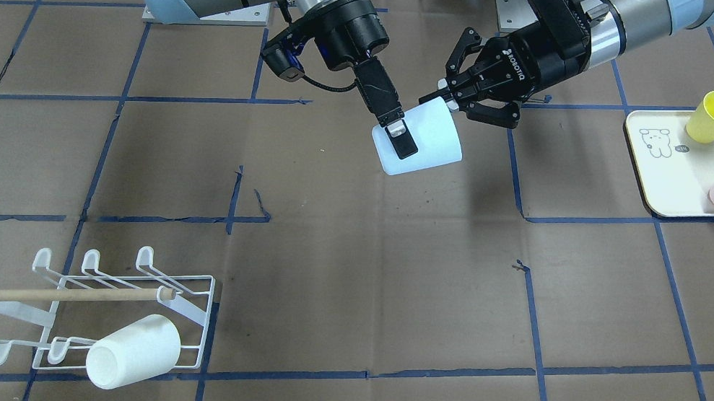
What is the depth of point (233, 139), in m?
0.92
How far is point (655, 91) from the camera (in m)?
1.02
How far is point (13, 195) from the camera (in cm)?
84.1
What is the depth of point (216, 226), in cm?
83.2
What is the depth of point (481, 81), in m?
0.56
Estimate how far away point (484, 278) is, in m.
0.81
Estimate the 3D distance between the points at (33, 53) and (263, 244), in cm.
63.2
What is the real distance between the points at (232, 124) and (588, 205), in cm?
66.6
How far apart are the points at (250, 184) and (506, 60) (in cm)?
52.3
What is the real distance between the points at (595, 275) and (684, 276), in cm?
14.7
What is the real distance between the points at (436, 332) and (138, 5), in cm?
90.3
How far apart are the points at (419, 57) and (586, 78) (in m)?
0.34
